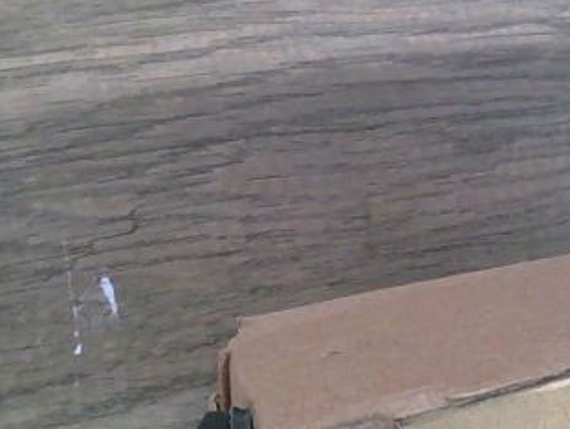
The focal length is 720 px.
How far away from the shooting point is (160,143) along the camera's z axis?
0.219 metres

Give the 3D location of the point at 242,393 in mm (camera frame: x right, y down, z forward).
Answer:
(-6, 24, 96)

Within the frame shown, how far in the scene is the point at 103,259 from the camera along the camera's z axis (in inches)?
8.19

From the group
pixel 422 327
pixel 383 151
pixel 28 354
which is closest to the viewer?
pixel 422 327

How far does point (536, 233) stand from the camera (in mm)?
230

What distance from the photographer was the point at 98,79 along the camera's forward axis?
0.723 feet

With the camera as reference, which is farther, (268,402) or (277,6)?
(277,6)

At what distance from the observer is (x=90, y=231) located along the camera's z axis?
0.209m

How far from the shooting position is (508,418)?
0.113m

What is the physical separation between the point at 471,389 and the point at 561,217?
15.4 cm

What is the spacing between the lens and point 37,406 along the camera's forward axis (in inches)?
7.73

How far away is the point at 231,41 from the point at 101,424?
123 millimetres

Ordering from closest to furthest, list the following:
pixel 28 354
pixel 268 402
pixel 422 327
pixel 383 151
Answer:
pixel 268 402 → pixel 422 327 → pixel 28 354 → pixel 383 151

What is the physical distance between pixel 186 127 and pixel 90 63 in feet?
0.120

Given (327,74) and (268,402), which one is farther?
(327,74)

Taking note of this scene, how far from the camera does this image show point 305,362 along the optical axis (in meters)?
0.103

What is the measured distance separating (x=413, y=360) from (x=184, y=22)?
160 mm

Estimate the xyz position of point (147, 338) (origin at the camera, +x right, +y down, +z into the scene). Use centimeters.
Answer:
(-3.9, 3.5, 20.5)

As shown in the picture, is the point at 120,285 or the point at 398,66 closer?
the point at 120,285

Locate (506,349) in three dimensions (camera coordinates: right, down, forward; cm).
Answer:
(3.1, 1.9, 10.3)

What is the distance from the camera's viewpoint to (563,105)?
24.2 centimetres

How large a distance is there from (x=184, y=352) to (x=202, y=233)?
0.035 m

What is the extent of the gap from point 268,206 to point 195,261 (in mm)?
28
